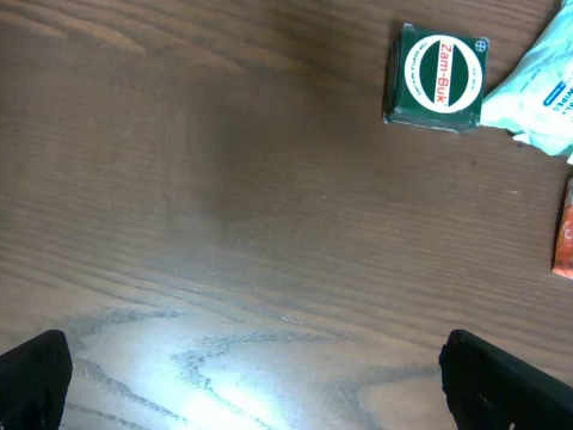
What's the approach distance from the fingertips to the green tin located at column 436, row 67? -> about 21.3 cm
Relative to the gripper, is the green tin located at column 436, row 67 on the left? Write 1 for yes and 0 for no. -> 0
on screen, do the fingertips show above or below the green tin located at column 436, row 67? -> below
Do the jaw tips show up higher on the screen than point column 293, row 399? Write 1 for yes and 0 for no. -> 1
